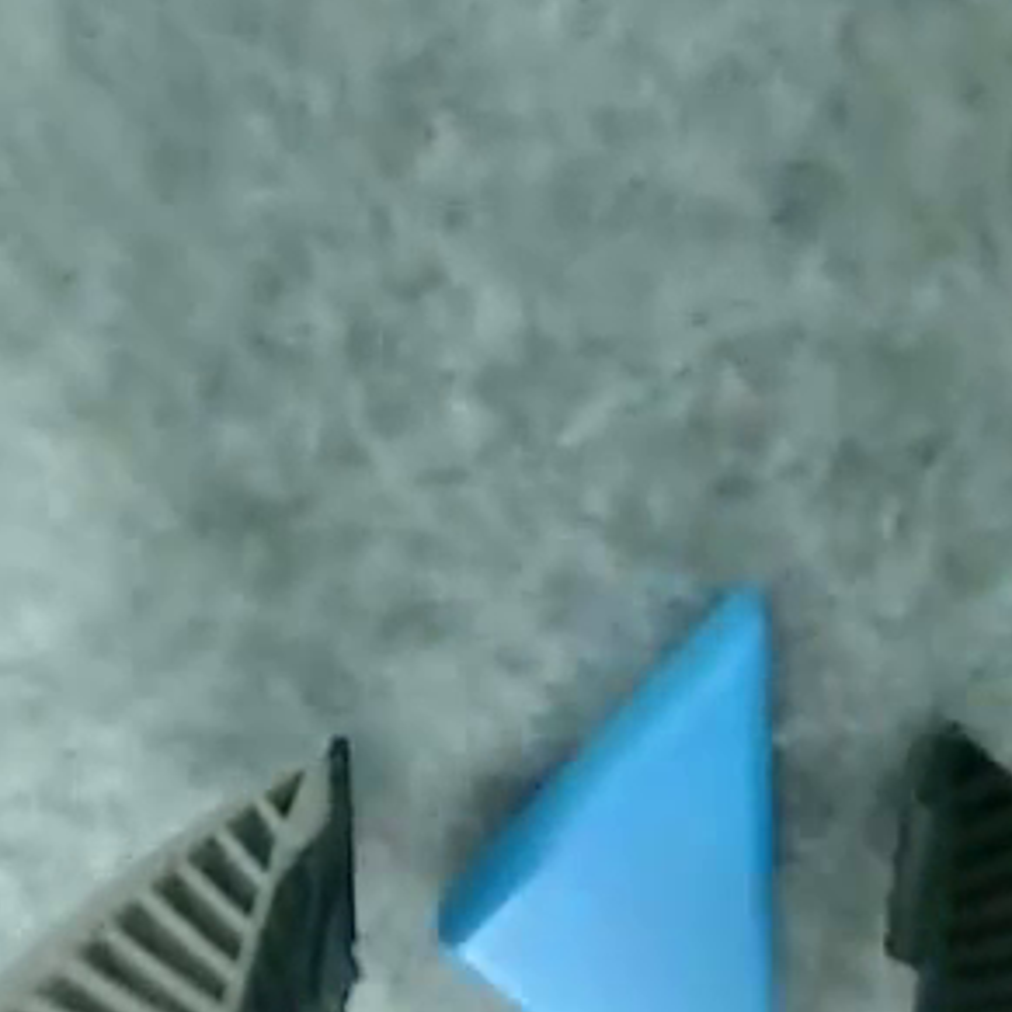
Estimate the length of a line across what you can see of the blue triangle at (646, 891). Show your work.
Actual size ≈ 2.5 cm
Edge pixels: (442, 896), (772, 889)
Size in pixels = √((772 − 442)² + (896 − 889)²) = 330 px
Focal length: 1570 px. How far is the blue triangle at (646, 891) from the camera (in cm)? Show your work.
Depth = focal length × actual size / size in pixels = 1570 × 2.5 / 330 = 11.9 cm
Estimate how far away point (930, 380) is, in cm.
10.7
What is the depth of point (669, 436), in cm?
10.8
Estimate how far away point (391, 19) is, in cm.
9.6
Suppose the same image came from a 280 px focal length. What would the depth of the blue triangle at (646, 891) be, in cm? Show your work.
Depth = focal length × actual size / size in pixels = 280 × 2.5 / 330 = 2.1 cm
